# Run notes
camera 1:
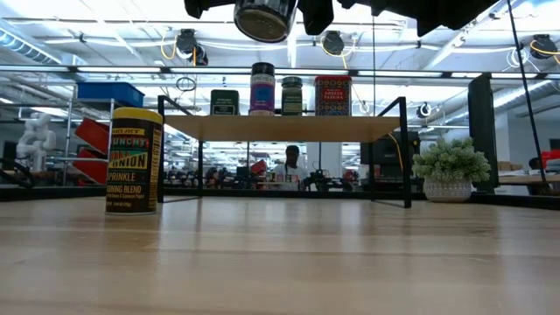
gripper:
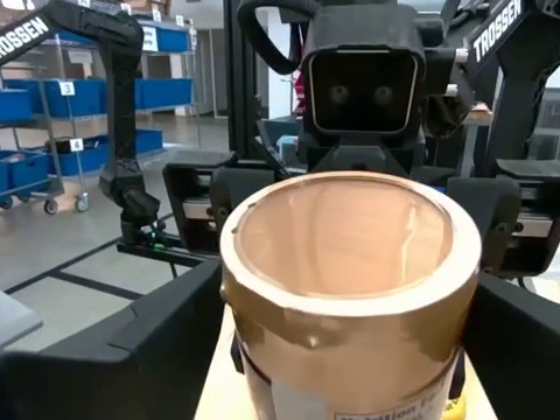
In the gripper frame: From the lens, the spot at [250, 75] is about 53.5 centimeters away.
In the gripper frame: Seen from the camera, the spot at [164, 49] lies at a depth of 439.3 centimeters.
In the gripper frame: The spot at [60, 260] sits 255.9 centimeters from the camera.
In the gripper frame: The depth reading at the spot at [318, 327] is 6.8 centimeters.
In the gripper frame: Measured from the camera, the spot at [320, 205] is 10.4 centimeters away.
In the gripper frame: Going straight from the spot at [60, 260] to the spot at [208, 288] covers 286.8 centimeters.
